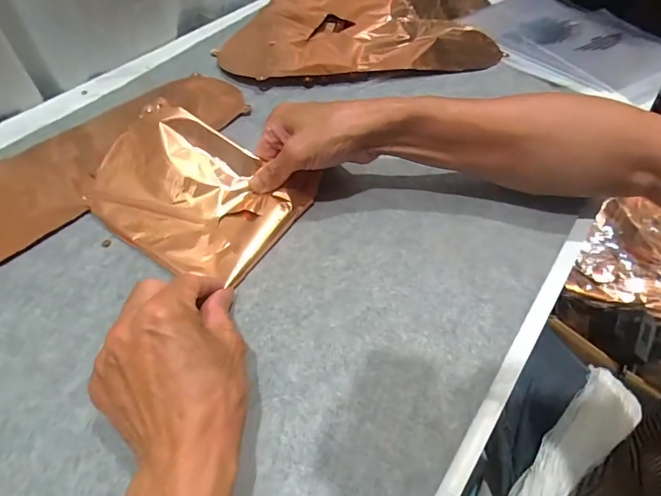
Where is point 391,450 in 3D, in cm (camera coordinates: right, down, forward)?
(4.1, 13.5, 26.7)

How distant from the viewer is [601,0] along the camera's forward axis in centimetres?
104.2

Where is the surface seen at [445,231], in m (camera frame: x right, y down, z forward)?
(0.108, -0.015, 0.376)

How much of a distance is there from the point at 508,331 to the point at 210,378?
228 millimetres

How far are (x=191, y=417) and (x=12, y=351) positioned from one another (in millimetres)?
182

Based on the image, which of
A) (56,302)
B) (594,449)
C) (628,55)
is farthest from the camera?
(628,55)

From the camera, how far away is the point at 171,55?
0.557 meters

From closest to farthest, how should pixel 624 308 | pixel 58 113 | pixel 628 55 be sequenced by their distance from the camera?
pixel 58 113, pixel 628 55, pixel 624 308

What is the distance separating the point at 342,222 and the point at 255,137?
157 mm

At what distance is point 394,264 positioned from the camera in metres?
0.353

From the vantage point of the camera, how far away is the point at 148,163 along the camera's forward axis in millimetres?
377

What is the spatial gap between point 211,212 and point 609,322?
0.646 meters

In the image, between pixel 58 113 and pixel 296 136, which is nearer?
pixel 296 136

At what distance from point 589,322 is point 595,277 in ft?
0.264

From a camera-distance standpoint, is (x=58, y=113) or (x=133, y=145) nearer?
(x=133, y=145)

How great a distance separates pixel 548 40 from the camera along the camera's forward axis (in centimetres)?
60.5

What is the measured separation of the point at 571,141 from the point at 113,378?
373mm

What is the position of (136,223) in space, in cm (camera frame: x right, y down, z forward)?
(-17.4, -2.2, 36.0)

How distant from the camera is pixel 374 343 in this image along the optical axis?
12.24 inches

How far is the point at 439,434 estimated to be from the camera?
0.274 meters

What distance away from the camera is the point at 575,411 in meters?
0.472

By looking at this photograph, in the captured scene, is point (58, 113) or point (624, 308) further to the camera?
point (624, 308)

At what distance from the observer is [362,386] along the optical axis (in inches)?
11.45
